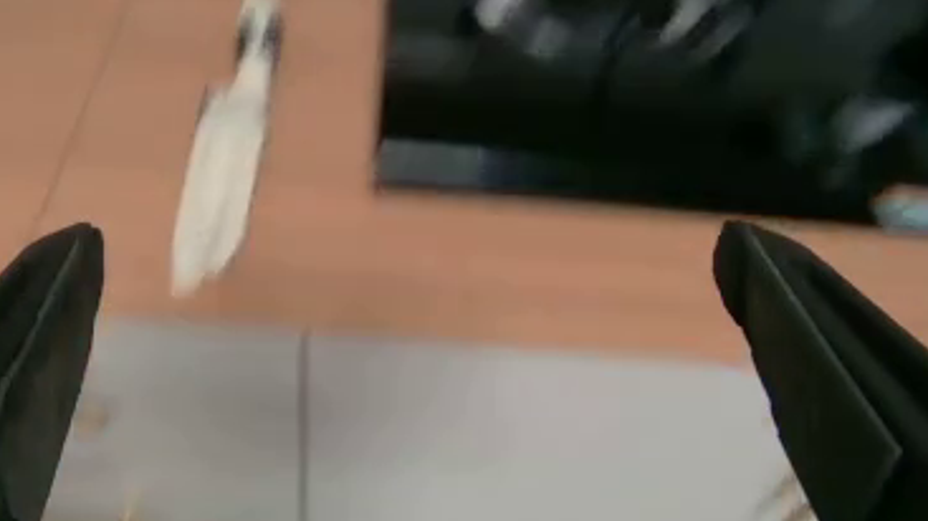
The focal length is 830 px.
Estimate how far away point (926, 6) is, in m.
0.651
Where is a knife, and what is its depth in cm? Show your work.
Pixel: (223, 178)
Edge pixels: (195, 132), (264, 146)
Size in the image = √((264 - 195)² + (146 - 132)²) = 70 px
Actual size ≈ 4.5 cm
Depth = focal length · actual size / size in the image = 830 · 4.5 / 70 = 53.4 cm
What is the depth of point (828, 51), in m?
0.609
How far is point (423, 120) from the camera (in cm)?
54.1
